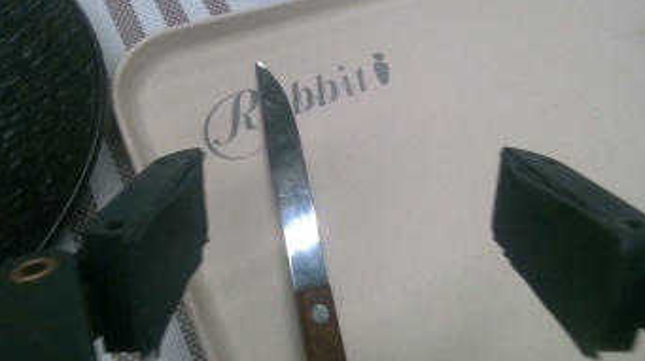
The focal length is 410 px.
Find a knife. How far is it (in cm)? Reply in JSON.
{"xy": [324, 344], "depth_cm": 14.5}
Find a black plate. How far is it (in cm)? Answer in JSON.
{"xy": [6, 68], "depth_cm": 16.3}
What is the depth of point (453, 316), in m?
0.161
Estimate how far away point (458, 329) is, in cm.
15.9
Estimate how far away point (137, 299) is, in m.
0.069
